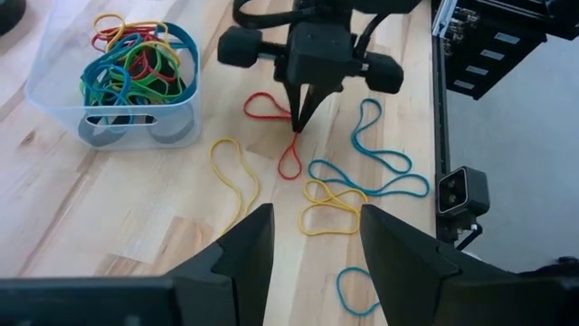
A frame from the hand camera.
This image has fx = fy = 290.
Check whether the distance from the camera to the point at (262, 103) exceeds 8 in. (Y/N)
Y.

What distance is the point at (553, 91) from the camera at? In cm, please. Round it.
Approx. 176 cm.

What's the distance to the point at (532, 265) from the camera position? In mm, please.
Approx. 1211 mm.

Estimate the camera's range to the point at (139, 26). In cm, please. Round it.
Approx. 36 cm.

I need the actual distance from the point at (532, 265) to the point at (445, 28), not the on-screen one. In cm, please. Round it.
Approx. 122 cm.

